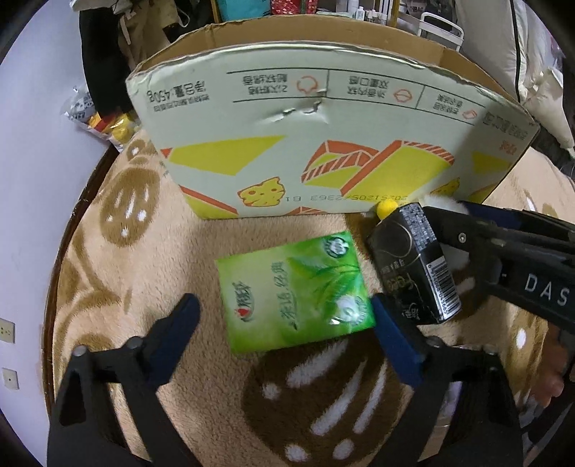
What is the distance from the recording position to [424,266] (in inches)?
3.53

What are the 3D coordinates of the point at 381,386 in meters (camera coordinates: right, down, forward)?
(0.062, 0.097, 0.106)

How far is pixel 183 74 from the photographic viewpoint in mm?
57

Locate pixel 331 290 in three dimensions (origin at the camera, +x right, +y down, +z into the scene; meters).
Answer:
(0.022, 0.026, 0.099)

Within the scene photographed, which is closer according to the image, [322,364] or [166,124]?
[166,124]

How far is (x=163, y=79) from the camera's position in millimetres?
57

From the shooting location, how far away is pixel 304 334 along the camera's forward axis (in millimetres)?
94

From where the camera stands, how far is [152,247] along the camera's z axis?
15.8cm

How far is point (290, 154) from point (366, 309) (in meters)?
0.081

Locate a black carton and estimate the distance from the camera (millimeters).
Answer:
(413,266), 96 millimeters

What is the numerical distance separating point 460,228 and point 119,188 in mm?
296

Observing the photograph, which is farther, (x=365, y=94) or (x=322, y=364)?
(x=322, y=364)

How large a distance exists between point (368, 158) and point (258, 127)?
0.056 metres

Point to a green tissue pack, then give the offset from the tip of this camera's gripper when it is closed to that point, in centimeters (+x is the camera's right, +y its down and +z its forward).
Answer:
(295, 291), offset (0.5, -0.8, -3.0)

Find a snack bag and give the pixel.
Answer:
(100, 119)

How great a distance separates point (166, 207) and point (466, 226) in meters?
0.215

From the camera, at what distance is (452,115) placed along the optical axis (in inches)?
2.73

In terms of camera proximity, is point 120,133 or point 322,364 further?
point 120,133

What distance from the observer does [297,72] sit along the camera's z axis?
0.061 m

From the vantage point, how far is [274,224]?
151mm
